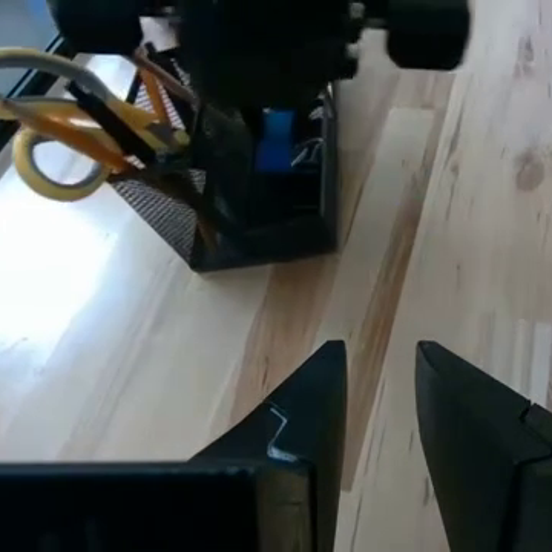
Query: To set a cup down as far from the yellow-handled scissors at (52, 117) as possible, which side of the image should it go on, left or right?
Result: Right
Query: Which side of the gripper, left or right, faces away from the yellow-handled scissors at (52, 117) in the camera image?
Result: Right
